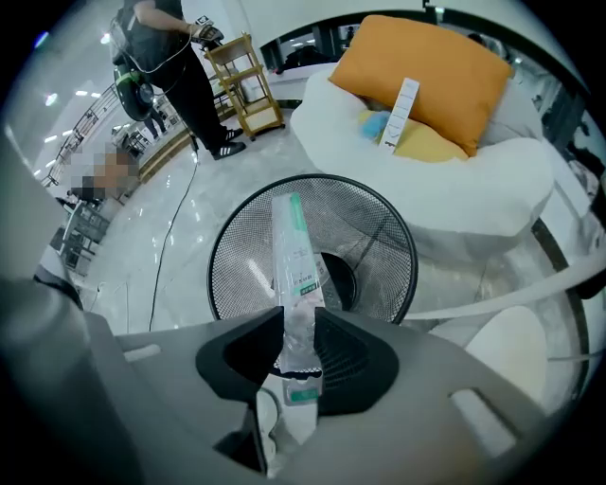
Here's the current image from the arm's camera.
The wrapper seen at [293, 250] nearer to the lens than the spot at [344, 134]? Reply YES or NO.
YES
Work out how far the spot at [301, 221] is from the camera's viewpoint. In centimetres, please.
Around 15.5 cm
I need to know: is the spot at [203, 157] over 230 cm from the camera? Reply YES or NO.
NO
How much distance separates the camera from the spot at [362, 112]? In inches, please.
Around 14.3 in
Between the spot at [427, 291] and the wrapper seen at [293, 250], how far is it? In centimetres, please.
Around 40.7 cm
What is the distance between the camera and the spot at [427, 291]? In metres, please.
Around 0.301 m
